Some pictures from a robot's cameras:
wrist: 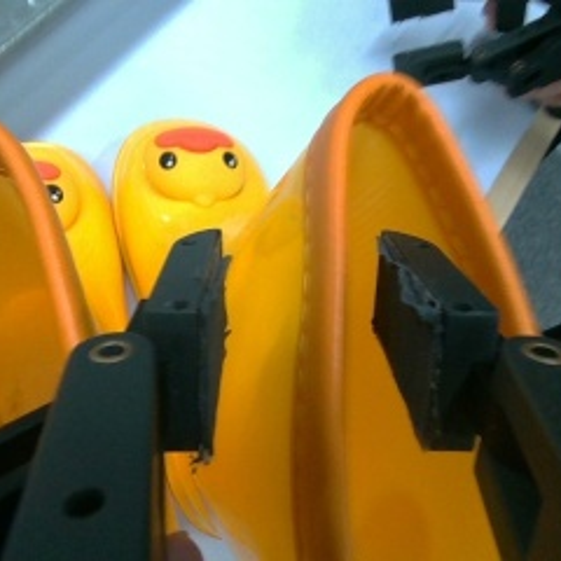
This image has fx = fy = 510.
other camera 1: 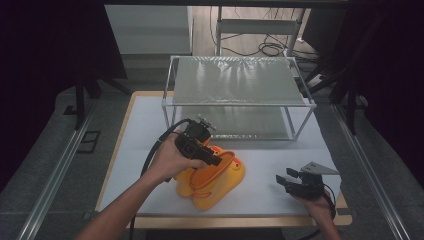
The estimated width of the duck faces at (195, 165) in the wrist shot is forty-six millimetres.
